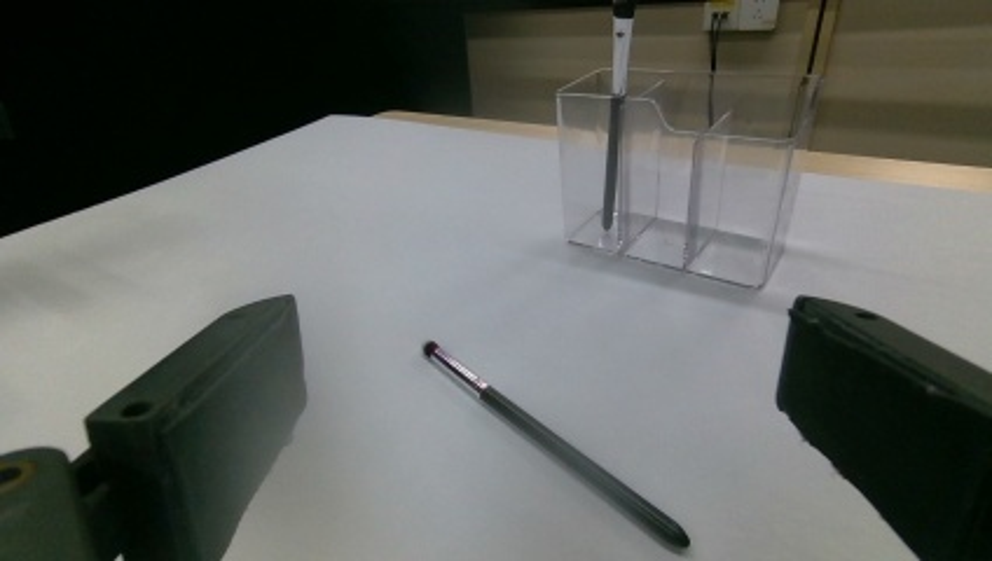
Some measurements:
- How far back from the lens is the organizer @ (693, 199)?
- 27.3cm
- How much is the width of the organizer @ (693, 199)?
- 12.7cm
